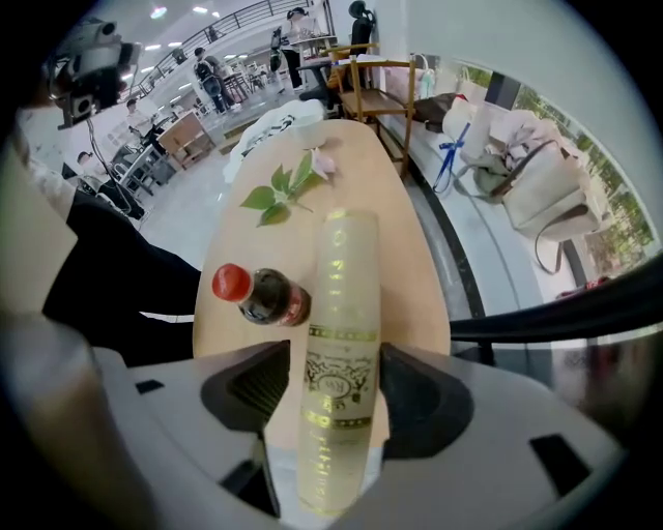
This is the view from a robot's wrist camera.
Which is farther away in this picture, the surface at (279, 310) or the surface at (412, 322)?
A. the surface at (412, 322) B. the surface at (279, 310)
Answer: A
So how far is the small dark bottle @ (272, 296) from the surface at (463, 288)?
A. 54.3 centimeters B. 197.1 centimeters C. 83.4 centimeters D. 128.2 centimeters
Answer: C
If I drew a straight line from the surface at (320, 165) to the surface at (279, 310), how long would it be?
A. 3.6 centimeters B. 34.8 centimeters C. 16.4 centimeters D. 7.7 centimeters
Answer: B
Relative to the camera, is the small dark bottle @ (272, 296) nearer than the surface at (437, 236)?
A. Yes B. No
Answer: A
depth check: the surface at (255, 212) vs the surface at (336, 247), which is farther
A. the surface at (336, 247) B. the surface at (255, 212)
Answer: B
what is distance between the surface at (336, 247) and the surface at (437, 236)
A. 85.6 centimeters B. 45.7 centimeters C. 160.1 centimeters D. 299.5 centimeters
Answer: A
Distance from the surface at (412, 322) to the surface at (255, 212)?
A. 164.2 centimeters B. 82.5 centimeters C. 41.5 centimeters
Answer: C
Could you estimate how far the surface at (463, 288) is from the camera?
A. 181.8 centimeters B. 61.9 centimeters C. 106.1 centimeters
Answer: B
